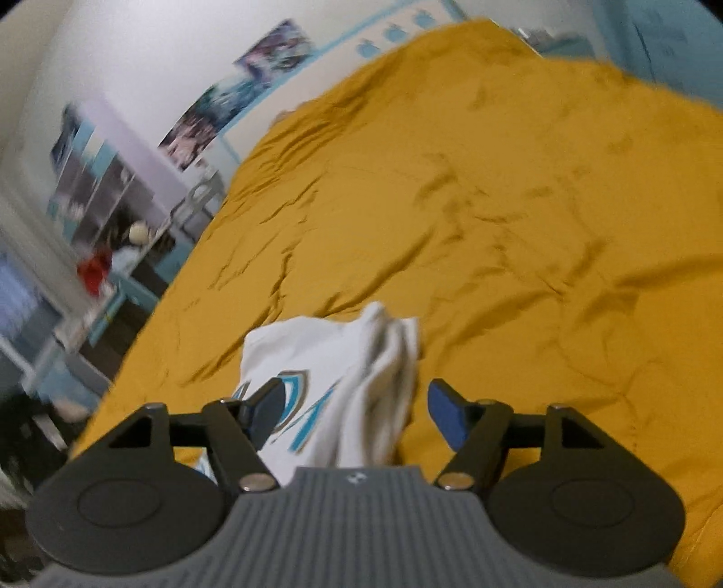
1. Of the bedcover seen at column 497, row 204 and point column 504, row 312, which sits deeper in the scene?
the bedcover seen at column 497, row 204
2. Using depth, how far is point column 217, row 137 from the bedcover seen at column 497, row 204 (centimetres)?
215.7 centimetres
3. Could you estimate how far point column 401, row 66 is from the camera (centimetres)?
120.0 centimetres
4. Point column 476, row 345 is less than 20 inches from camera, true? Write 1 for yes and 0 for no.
1
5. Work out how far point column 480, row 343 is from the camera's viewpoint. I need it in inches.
8.6 inches
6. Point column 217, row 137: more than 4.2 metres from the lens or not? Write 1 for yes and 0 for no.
0
